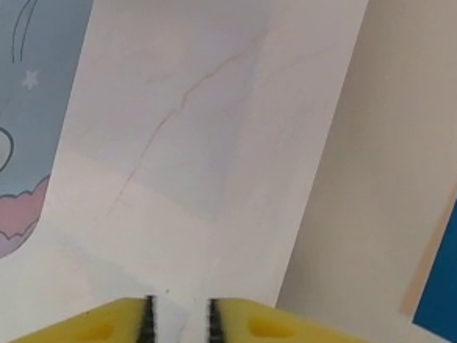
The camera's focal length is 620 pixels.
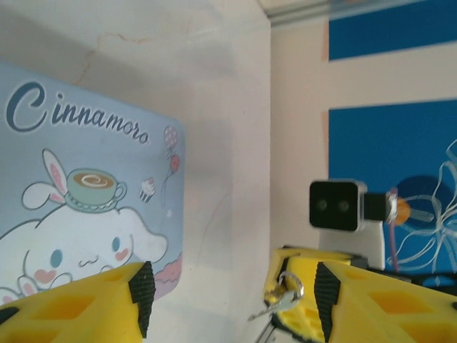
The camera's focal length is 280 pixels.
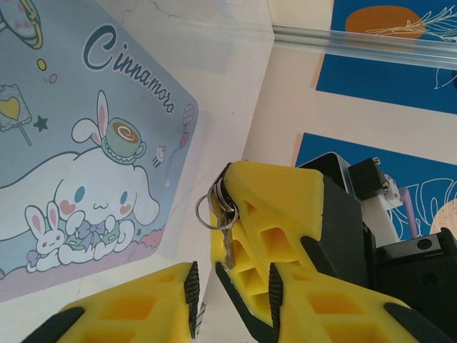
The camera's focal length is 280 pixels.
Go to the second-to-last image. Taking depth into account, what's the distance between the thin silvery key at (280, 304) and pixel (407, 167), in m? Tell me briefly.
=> ~0.559 m
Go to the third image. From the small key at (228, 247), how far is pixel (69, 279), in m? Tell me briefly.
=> Roughly 0.091 m in a straight line.
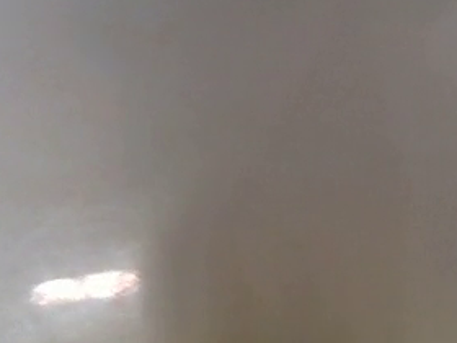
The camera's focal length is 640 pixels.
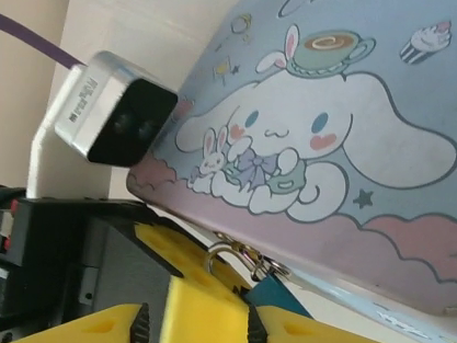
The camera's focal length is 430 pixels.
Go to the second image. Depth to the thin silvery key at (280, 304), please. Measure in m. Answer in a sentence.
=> The camera is 0.155 m from the thin silvery key at (280, 304).
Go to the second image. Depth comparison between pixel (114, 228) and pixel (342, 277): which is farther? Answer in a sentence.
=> It would be pixel (114, 228).
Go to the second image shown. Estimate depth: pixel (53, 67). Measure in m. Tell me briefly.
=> 0.202 m or so.
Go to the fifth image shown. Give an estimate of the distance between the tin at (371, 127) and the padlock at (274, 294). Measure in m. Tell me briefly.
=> 0.071 m or so.
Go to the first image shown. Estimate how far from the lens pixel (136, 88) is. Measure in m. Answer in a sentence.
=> It's about 0.338 m away.
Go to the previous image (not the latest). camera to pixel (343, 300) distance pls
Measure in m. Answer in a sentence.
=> That's 0.078 m.
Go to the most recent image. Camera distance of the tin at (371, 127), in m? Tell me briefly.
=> Maybe 0.139 m.
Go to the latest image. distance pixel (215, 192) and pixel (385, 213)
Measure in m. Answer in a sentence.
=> I get 0.068 m.
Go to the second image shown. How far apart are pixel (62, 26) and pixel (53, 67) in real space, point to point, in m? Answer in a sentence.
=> I'd say 0.034 m.
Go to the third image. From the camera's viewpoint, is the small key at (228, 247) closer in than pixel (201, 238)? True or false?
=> True.
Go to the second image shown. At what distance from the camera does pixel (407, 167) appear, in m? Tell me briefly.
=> Approximately 0.585 m.
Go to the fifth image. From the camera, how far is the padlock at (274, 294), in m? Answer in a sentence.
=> It's 0.165 m away.
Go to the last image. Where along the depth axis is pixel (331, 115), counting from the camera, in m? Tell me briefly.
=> Looks like 0.153 m.
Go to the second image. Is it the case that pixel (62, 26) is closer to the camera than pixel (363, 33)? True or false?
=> True.
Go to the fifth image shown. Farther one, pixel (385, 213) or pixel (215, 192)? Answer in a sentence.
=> Pixel (215, 192) sits farther back.
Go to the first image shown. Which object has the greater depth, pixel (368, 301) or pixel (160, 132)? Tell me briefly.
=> Farther: pixel (368, 301)
